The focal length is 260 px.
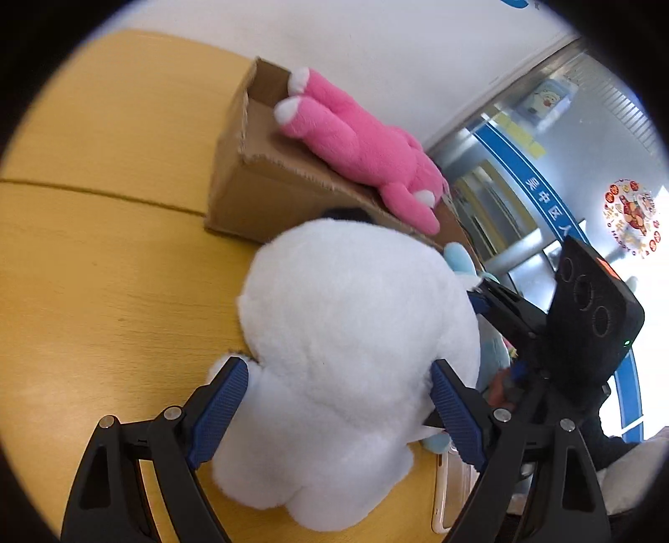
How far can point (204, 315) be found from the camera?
16.2 centimetres

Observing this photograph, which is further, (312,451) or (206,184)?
(206,184)

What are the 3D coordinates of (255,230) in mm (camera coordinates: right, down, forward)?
(-68, -49, 205)

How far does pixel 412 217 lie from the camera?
1.296 feet

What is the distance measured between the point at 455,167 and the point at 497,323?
1.07 metres

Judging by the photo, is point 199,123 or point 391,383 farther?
point 199,123

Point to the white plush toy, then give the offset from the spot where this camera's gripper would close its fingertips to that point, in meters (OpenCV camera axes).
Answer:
[351, 355], offset (0.007, -0.005, -0.020)

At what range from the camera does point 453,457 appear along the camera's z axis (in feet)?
0.79

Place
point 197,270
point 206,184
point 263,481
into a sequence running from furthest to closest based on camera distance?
1. point 206,184
2. point 197,270
3. point 263,481

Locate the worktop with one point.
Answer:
(104, 272)

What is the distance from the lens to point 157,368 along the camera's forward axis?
4.82 inches

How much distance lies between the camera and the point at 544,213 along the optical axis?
0.68m

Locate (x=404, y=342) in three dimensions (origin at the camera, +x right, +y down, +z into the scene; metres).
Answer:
(0.032, 0.025, 0.113)

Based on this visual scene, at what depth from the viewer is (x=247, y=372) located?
0.367 ft

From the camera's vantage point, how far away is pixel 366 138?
33.8 cm

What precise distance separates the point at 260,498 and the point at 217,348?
4.00 inches

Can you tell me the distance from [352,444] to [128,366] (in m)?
0.14

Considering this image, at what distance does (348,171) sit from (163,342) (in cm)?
33.3

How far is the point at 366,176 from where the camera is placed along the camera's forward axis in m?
0.37
